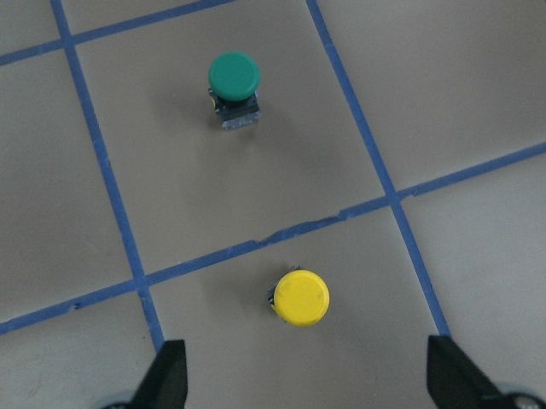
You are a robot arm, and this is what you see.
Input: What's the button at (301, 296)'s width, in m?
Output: about 0.039 metres
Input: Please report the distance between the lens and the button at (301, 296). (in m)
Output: about 0.275 metres
